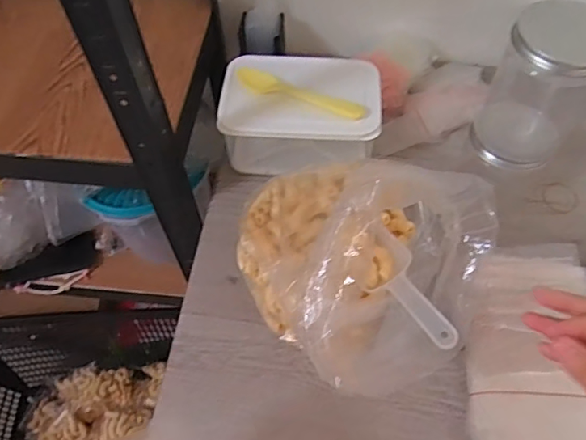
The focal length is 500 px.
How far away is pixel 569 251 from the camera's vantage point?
0.507m

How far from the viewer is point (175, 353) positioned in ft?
1.772

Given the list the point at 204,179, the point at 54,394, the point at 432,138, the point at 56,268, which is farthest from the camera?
the point at 54,394

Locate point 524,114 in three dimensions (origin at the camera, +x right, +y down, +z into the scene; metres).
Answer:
(0.245, -0.112, 0.537)

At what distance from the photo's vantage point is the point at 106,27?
1.358 feet

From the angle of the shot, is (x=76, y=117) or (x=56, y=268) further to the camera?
(x=56, y=268)

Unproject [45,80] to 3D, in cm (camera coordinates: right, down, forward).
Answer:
(-31.8, -17.9, 64.5)

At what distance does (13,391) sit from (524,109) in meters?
1.296

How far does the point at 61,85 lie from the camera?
2.096ft

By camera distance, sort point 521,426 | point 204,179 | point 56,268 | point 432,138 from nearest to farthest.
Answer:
point 521,426, point 432,138, point 204,179, point 56,268

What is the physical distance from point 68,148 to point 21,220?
1.160ft

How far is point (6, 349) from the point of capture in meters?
1.176

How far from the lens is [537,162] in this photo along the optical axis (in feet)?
1.797

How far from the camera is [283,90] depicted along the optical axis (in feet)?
1.943

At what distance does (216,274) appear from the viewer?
58.6cm

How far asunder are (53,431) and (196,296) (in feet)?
2.810

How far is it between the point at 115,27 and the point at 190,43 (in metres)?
0.254

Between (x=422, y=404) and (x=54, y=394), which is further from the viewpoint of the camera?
(x=54, y=394)

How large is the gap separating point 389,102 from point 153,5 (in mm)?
357

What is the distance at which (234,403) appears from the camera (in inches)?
19.83

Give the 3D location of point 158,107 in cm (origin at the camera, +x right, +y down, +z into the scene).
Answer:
(-13.8, -11.6, 51.8)

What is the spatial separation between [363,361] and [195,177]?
1.347ft

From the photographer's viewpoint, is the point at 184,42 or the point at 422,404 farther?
the point at 184,42
